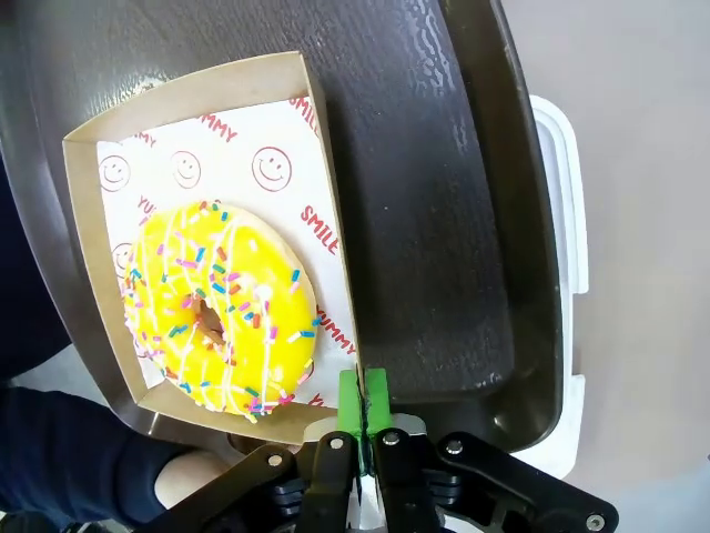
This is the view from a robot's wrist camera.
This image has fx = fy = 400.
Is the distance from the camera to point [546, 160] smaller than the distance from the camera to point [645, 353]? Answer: yep
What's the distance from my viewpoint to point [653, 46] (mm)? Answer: 243 mm
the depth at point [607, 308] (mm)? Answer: 352 mm
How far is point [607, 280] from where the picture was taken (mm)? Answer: 342 mm
